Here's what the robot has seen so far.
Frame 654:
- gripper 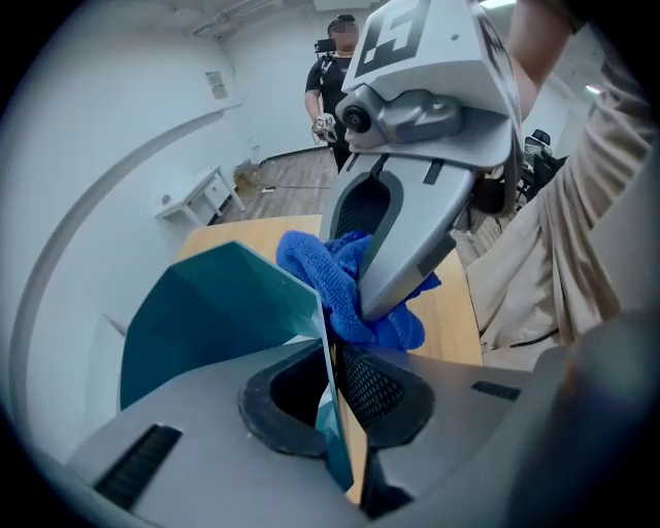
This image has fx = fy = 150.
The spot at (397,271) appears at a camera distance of 3.6 in.
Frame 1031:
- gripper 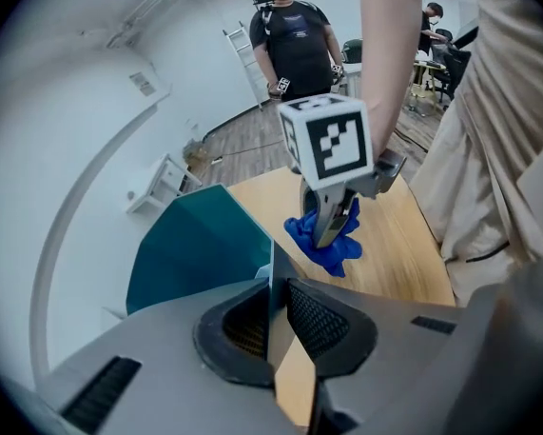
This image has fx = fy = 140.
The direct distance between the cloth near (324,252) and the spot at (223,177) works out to 85.8 in.
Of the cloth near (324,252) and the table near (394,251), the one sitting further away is the table.
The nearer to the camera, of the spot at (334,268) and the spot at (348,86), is the spot at (334,268).
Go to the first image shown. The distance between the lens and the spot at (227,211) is 87.2 in.
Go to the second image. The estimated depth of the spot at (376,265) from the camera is 11.4 in.
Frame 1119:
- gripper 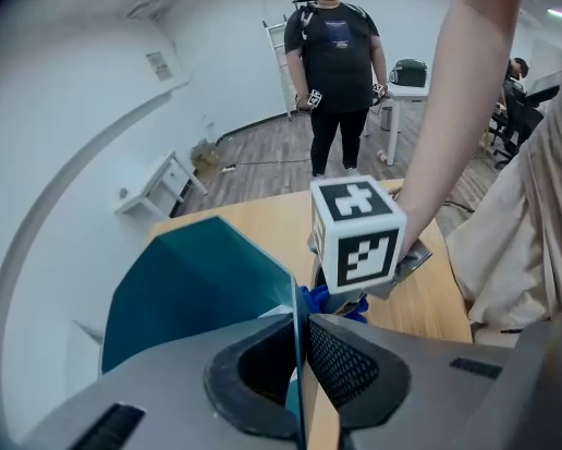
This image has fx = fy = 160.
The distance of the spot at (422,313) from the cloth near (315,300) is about 10.2 in.
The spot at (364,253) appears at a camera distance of 4.6 in.
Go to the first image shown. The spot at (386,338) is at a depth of 4.6 in.
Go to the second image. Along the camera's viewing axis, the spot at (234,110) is 117.9 in out.
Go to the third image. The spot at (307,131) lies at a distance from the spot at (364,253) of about 115.6 in.
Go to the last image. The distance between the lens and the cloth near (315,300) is 8.7 in.
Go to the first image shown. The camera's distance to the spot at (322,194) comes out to 80.9 in.
